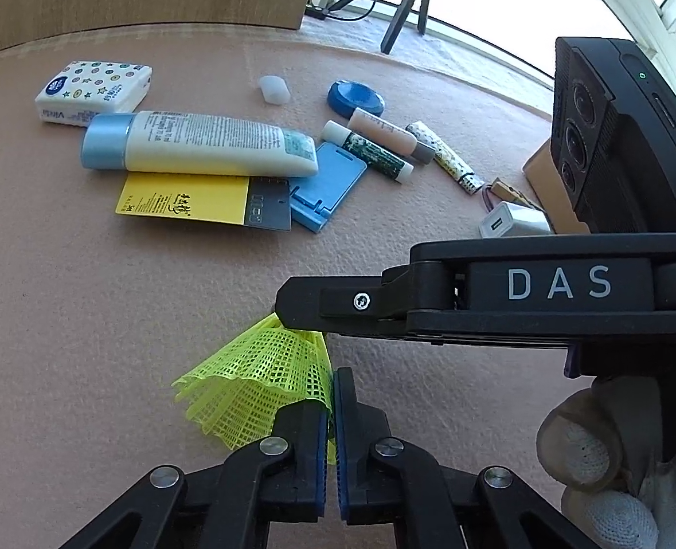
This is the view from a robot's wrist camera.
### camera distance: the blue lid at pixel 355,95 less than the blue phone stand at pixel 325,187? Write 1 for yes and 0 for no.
0

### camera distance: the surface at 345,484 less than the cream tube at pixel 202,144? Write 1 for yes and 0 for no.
1

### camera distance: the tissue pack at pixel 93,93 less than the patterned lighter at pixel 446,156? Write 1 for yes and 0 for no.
1

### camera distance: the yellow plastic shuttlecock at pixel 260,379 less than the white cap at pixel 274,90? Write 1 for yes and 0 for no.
1

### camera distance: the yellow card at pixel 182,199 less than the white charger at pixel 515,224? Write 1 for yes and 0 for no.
1

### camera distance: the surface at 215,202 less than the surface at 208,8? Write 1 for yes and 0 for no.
1

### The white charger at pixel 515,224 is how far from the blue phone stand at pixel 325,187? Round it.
5 inches

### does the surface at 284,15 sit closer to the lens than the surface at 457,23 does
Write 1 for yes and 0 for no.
1

